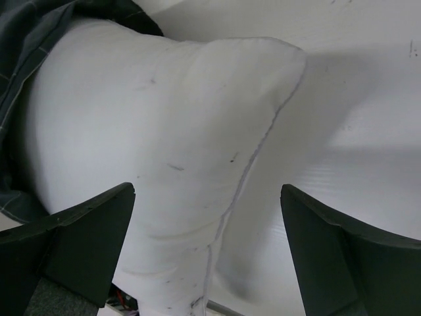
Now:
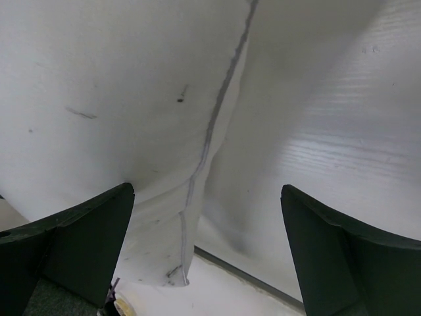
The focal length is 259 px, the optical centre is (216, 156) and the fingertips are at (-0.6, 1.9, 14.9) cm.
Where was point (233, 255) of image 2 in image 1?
[236, 302]
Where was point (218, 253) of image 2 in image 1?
[223, 302]
